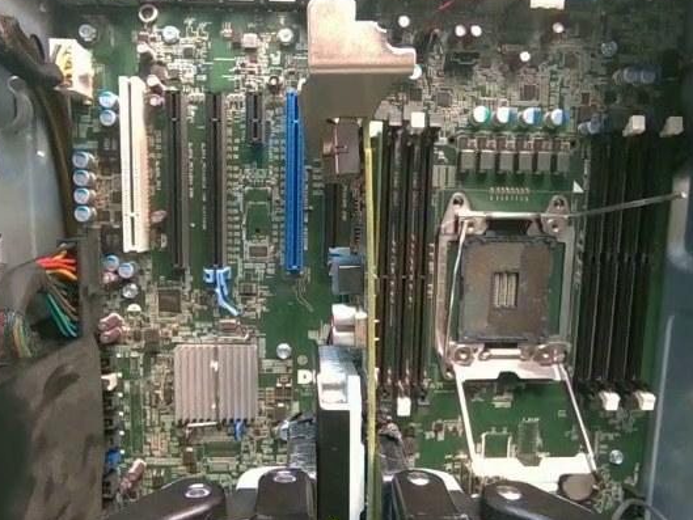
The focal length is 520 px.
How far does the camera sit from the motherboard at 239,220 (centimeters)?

approx. 27.2 cm

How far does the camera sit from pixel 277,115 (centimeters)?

approx. 26.9 cm

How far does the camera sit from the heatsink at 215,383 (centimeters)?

approx. 27.3 cm

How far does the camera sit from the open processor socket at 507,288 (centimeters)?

approx. 28.9 cm

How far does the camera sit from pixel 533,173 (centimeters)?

approx. 28.4 cm

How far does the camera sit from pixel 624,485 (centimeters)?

approx. 30.8 cm

